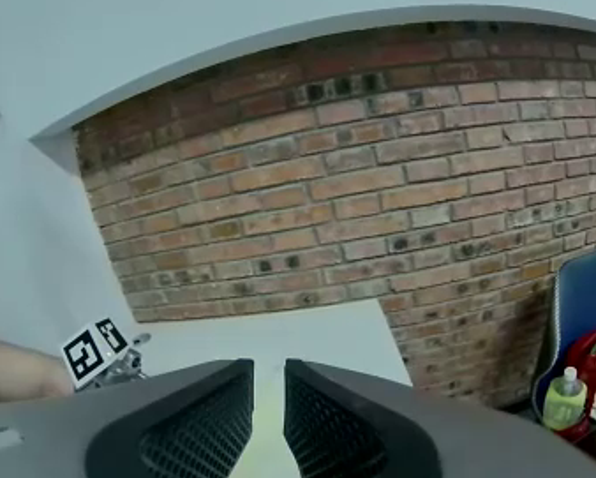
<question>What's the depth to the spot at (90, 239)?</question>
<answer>68.7 cm</answer>
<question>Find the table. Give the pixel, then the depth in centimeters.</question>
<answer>(298, 341), 63.2 cm</answer>
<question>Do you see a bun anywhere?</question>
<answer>No</answer>
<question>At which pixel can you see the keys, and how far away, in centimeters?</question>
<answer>Keys not visible</answer>
